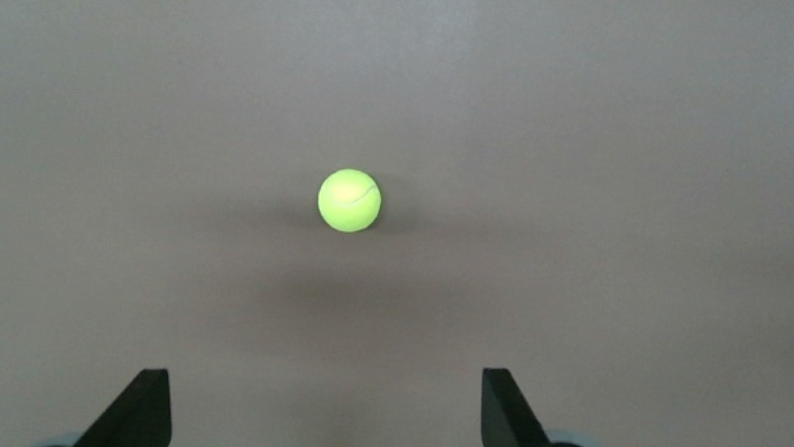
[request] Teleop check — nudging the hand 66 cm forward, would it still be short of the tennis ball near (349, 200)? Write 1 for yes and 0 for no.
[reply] 0
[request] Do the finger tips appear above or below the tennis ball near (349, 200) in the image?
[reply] below
